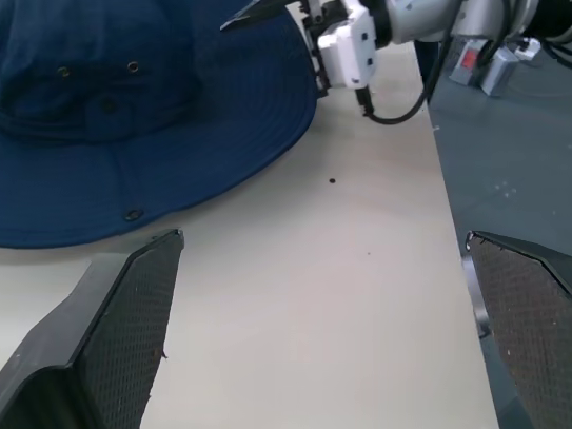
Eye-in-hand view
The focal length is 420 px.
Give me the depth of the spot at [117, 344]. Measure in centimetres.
6.8 centimetres
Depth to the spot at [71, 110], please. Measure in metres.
0.285 metres
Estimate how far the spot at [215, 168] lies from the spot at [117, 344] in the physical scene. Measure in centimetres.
24.0 centimetres
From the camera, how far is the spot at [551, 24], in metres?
0.348 metres
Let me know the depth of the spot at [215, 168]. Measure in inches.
11.9 inches
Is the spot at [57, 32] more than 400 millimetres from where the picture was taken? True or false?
false
